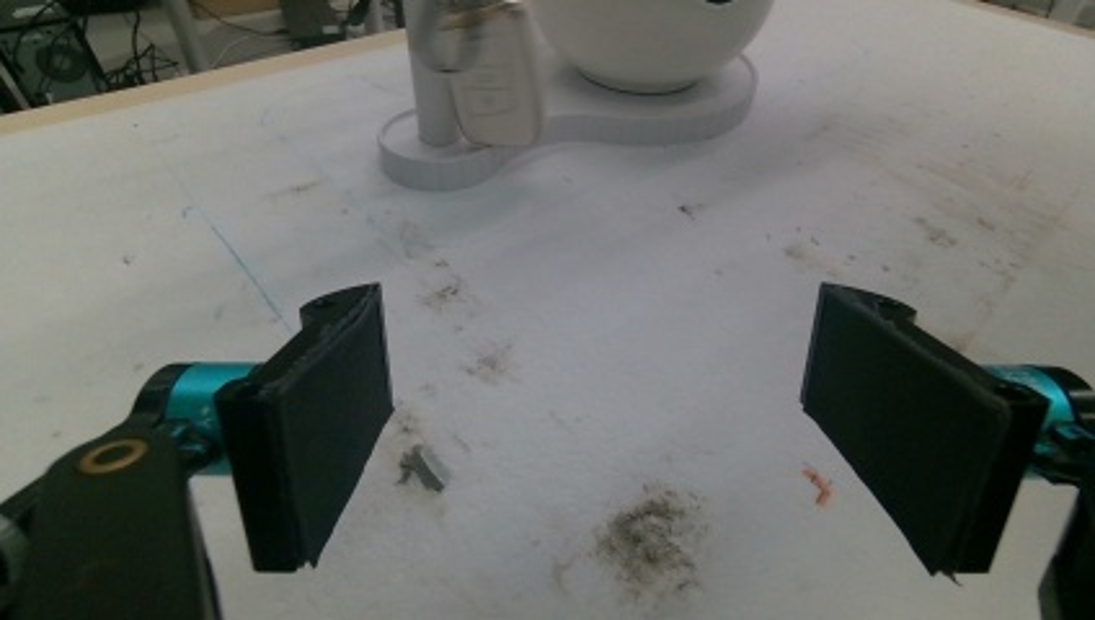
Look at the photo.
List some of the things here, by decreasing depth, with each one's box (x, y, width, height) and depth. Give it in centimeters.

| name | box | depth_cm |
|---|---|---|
| white stand mixer | [377, 0, 380, 191] | 24.3 |
| small gray debris piece | [400, 444, 49, 49] | 16.3 |
| black electronic device | [801, 284, 294, 336] | 8.6 |
| black electronic device | [0, 284, 393, 336] | 6.2 |

